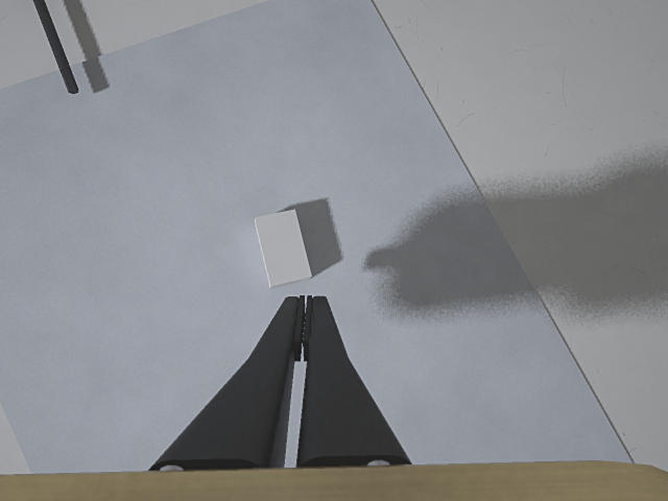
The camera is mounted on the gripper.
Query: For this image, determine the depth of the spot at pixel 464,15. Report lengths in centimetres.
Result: 23.8 centimetres
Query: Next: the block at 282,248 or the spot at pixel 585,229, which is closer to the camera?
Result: the block at 282,248
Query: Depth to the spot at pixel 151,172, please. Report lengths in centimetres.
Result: 19.2 centimetres
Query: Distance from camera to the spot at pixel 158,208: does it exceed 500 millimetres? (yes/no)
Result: no
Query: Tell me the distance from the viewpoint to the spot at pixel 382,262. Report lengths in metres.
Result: 0.203 metres
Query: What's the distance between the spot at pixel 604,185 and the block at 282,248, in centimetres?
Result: 18.3 centimetres
